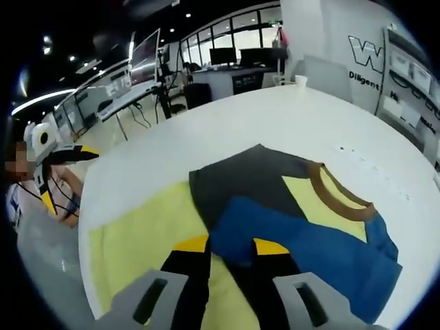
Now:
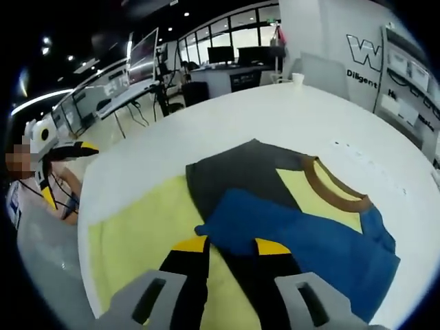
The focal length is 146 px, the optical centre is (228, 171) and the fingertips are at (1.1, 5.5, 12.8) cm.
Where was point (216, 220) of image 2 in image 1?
[220, 226]
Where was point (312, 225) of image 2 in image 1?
[318, 235]
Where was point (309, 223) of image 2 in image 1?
[315, 232]
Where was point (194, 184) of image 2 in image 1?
[197, 192]
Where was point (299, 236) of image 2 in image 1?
[304, 246]
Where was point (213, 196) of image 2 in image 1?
[217, 205]
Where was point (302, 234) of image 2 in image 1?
[308, 244]
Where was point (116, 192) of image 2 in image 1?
[117, 196]
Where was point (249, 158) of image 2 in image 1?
[254, 164]
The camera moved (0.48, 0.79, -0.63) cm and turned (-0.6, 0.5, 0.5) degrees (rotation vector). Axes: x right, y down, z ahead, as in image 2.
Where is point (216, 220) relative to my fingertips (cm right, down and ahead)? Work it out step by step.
In image 1: (220, 226)
Lens distortion: small
With the camera's turn undone = (220, 226) rotated by (0.6, -0.5, -0.5) degrees = (219, 224)
Parallax in y = 224 - 220 = 4 px, too small to triangulate
Depth ≈ 17.0 cm
Right of the camera ≈ -1.4 cm
Down from the camera ≈ 5.9 cm
Offset = (right, down, depth) - fingertips = (-1.4, 5.9, 17.0) - (1.1, 5.5, 12.8) = (-2.5, 0.4, 4.2) cm
Would the fingertips close on that exact spot? no
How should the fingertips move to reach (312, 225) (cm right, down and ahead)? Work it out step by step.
In image 1: (318, 235)
Lens distortion: too large to triangulate
Depth ≈ 14.4 cm
Right of the camera ≈ 10.0 cm
Down from the camera ≈ 6.4 cm
Offset = (right, down, depth) - fingertips = (10.0, 6.4, 14.4) - (1.1, 5.5, 12.8) = (8.9, 0.9, 1.6) cm
Would the fingertips close on that exact spot? no
